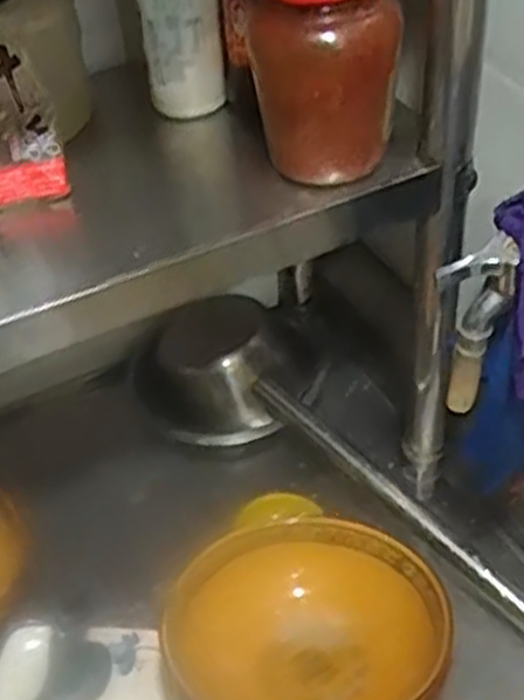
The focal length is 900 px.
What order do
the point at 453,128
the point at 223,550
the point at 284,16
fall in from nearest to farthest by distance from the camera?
the point at 284,16, the point at 453,128, the point at 223,550

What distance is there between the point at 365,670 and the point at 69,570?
0.283 m

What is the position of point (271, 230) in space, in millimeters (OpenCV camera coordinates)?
(6, -78, 598)

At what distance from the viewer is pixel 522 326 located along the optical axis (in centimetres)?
55.4

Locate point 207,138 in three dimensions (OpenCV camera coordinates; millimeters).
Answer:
(-42, -163, 705)

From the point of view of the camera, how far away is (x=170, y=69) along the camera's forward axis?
0.685 m

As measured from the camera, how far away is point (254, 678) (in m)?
0.684

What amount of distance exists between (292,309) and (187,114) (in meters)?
0.322

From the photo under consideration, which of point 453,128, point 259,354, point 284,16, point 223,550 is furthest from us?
point 259,354

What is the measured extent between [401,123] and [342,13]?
0.130 metres

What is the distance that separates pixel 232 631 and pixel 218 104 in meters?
0.416

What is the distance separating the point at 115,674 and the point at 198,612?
95 millimetres

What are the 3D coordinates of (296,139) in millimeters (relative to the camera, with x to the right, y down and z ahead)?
(23, -140, 612)

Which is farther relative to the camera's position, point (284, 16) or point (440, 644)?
point (440, 644)

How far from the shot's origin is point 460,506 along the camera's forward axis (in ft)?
2.785

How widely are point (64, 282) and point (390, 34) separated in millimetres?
262

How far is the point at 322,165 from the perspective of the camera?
2.071 ft

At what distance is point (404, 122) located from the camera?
26.35 inches

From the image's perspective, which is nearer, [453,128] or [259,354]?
[453,128]

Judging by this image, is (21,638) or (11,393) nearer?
(21,638)

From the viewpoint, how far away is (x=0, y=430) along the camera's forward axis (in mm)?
918

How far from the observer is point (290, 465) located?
2.978 feet

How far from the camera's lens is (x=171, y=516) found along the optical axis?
85.8 centimetres
